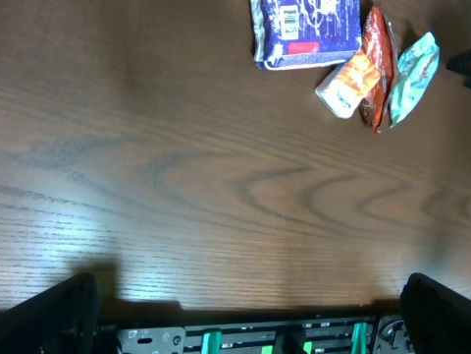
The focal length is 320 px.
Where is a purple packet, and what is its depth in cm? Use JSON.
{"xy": [308, 30], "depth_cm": 34.7}
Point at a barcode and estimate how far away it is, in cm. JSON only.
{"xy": [287, 29], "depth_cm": 33.8}
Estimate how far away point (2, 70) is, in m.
0.287
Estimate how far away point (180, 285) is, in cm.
38.2
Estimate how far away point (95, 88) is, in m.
0.319
